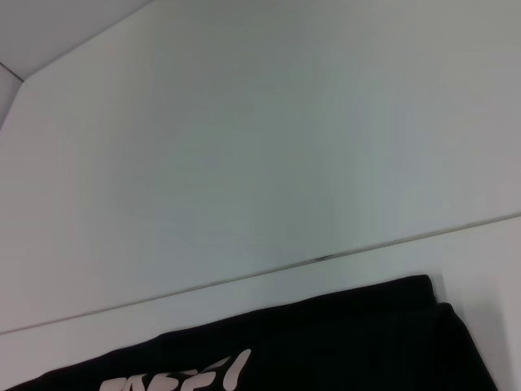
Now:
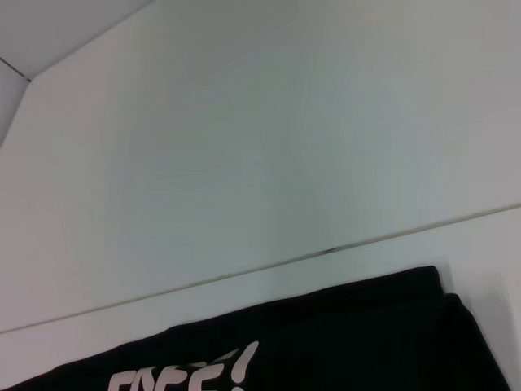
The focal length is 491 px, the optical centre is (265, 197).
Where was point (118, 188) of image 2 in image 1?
[111, 191]
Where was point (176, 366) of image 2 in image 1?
[167, 374]
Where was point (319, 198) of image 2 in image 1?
[313, 204]
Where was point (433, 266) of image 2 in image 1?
[426, 275]
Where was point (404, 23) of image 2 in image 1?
[398, 30]
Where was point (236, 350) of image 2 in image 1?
[228, 358]
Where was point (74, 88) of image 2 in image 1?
[67, 89]
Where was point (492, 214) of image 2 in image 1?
[485, 223]
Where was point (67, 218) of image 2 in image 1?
[59, 221]
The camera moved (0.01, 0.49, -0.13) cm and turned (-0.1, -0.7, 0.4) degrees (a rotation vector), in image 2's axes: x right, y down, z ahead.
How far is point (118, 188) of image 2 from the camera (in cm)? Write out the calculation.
In image 1: (111, 191)
Lens distortion: small
Corrected for the turn = (111, 191) rotated by (0.1, 0.7, -0.4) degrees = (118, 191)
Disparity in y = 191 - 188 = 3 px, too small to triangulate
Depth by eye ≈ 65.2 cm
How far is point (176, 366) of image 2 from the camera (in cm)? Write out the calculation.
In image 1: (167, 374)
Lens distortion: small
Corrected for the turn = (167, 374) rotated by (0.1, 0.7, -0.4) degrees = (175, 373)
Disparity in y = 373 - 366 = 7 px, too small to triangulate
Depth by eye ≈ 41.8 cm
